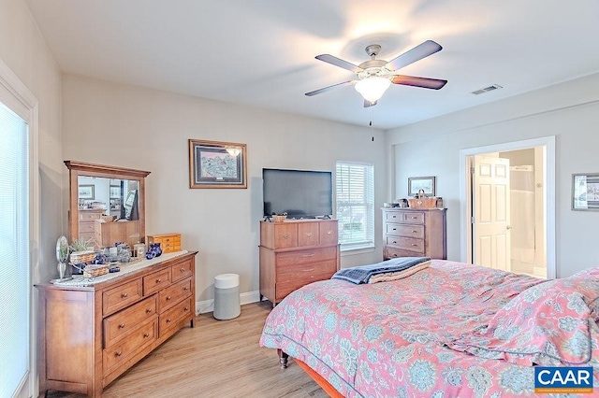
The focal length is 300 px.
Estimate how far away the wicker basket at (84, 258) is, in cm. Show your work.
Edges: (69, 256), (96, 256)
Actual size ≈ 20.8 cm
Size in the image = 96 − 69 = 27 px
Distance = focal length × actual size ÷ size in the image = 300 × 20.8 ÷ 27 = 231.1 cm
